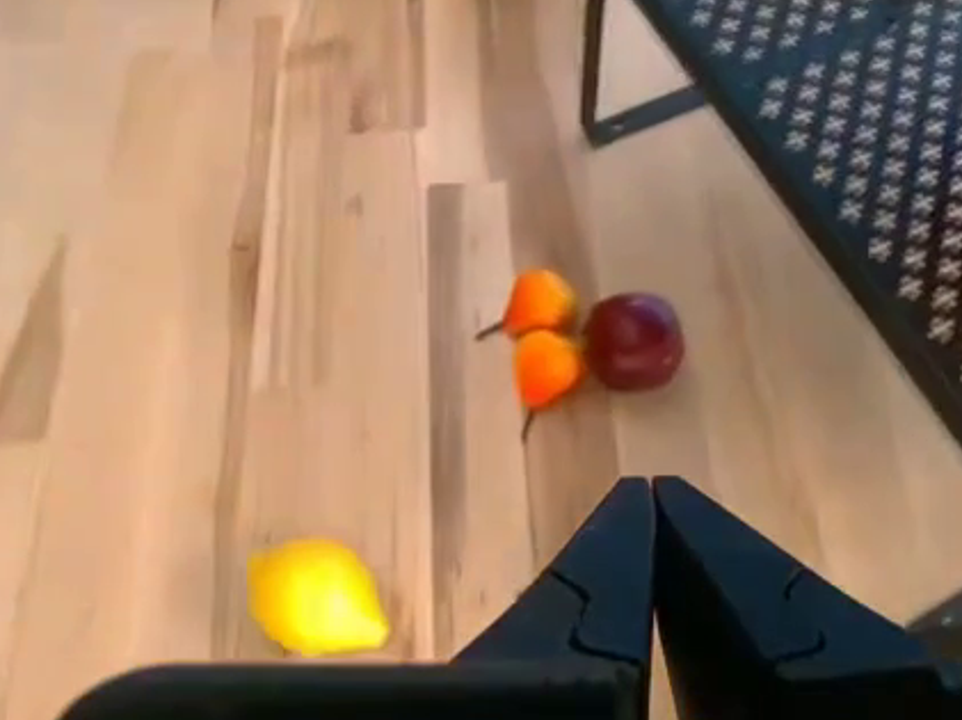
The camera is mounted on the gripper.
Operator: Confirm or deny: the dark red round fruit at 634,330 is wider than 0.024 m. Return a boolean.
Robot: true
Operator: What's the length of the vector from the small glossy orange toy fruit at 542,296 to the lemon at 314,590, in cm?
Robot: 16.3
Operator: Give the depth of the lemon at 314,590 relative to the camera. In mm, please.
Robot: 292
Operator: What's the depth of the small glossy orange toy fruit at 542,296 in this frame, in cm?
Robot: 35.4
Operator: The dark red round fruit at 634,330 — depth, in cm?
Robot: 33.1
